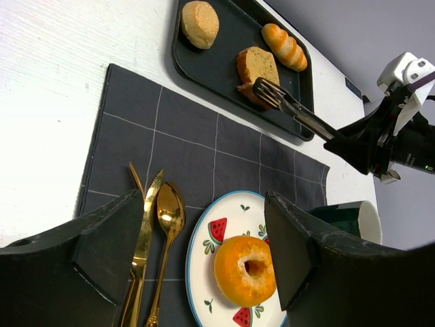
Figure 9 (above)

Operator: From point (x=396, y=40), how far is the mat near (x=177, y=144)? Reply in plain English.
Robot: The segment joining point (x=396, y=40) and the mat near (x=177, y=144) has a length of 660 mm.
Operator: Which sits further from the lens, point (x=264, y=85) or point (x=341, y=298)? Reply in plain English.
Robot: Between point (x=341, y=298) and point (x=264, y=85), the one lying at greater depth is point (x=264, y=85).
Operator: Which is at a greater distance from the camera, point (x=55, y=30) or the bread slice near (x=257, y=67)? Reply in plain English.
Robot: Measured from the camera, the farther of point (x=55, y=30) and the bread slice near (x=257, y=67) is the bread slice near (x=257, y=67).
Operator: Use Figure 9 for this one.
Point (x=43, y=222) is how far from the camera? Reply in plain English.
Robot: The photo places point (x=43, y=222) at a depth of 241 mm.
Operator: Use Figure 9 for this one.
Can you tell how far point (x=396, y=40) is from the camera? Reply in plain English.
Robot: Looking through the camera, point (x=396, y=40) is about 660 mm away.
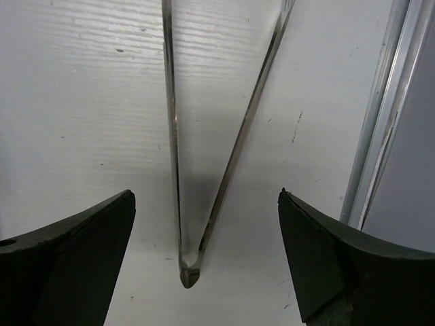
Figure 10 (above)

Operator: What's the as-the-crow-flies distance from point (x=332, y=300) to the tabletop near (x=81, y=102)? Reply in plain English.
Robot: Measured point to point, point (x=332, y=300) and the tabletop near (x=81, y=102) are 198 mm apart.
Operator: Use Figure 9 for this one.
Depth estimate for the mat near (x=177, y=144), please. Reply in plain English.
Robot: The scene depth at the mat near (x=177, y=144) is 349 mm.
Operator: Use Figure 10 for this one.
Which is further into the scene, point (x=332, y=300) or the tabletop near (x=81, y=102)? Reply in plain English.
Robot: As for point (x=332, y=300) and the tabletop near (x=81, y=102), the farther away is the tabletop near (x=81, y=102).
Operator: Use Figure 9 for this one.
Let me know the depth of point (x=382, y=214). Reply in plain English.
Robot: Point (x=382, y=214) appears at a camera distance of 779 mm.
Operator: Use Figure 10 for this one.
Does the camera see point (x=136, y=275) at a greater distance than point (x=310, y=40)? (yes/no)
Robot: yes
